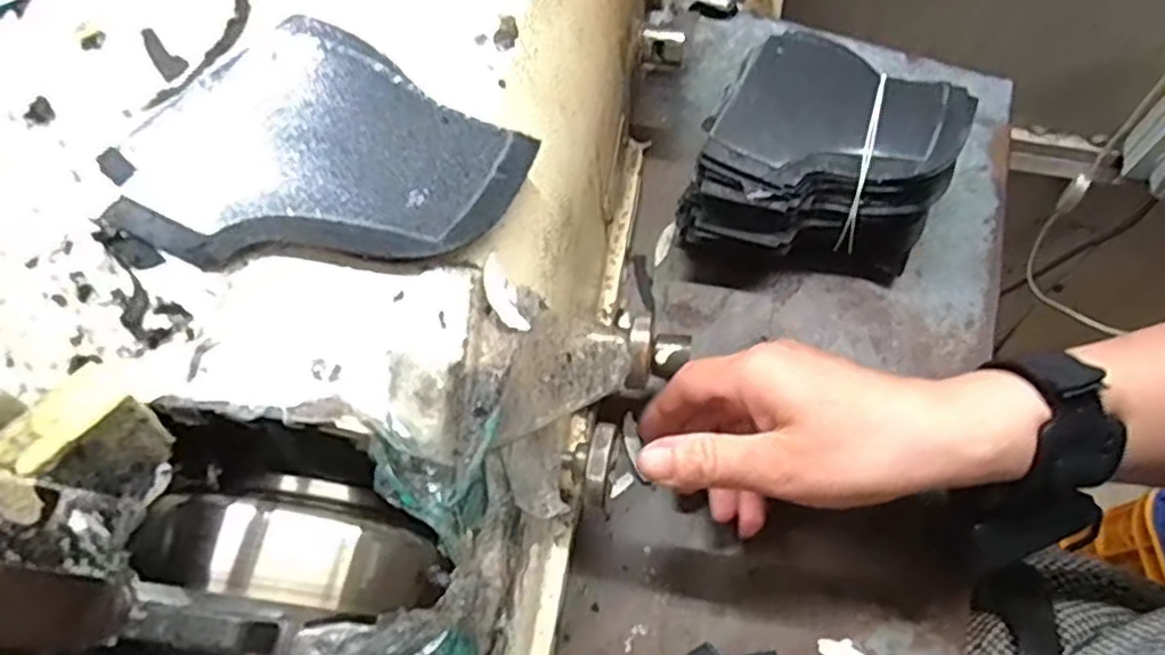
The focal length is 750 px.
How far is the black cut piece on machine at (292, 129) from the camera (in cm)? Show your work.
Opposite edges: (97, 159), (540, 142)
Physical span ≈ 15.0 cm
Span in the image = sqrt((540 - 97)^2 + (159 - 142)^2) = 443 px
Depth = focal length * physical span / span in the image = 750 * 15.0 / 443 = 25.4 cm
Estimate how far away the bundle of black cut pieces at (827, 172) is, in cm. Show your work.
Opposite edges: (706, 124), (932, 207)
Physical span ≈ 12.9 cm
Span in the image = sqrt((932 - 706)^2 + (207 - 124)^2) = 241 px
Depth = focal length * physical span / span in the image = 750 * 12.9 / 241 = 40.1 cm
